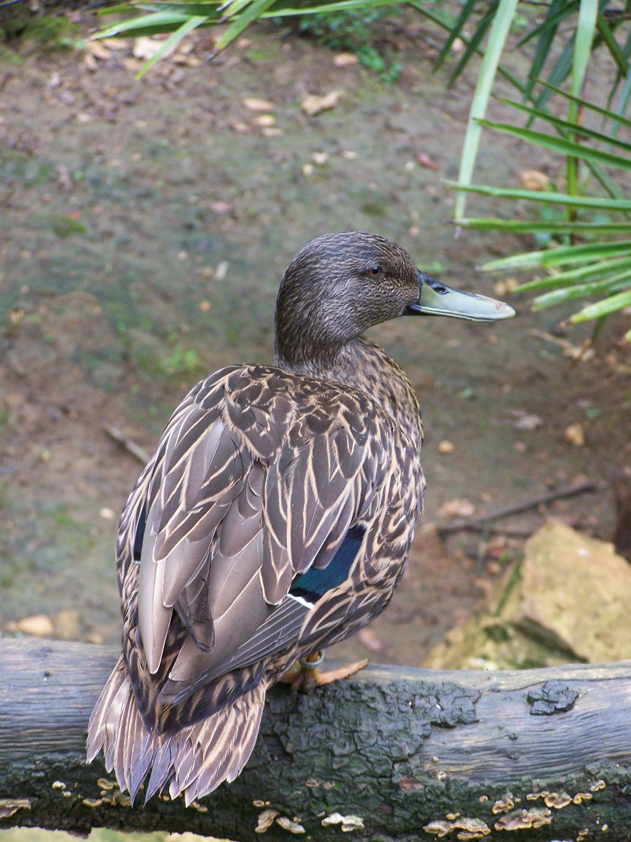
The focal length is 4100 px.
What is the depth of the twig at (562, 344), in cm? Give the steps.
Opposite edges: (529, 333), (593, 357)
Physical span ≈ 5.3 cm
Apparent span = sqrt((593 - 529)^2 + (357 - 333)^2) = 68 px
Depth = focal length * physical span / apparent span = 4100 * 5.3 / 68 = 319.6 cm
